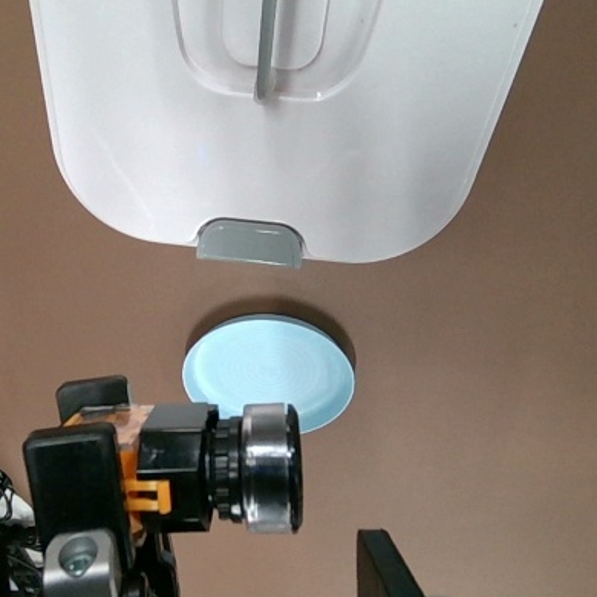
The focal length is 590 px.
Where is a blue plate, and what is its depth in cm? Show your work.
Pixel: (257, 358)
Endpoints: (187, 355), (354, 384)
Size in the image = √((354 − 187)² + (384 − 355)²) = 169 px
Real size ≈ 18.2 cm
Depth = focal length × real size / size in the image = 590 × 18.2 / 169 = 63.5 cm
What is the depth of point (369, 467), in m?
0.769
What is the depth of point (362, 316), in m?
0.595
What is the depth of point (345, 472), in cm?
78.1
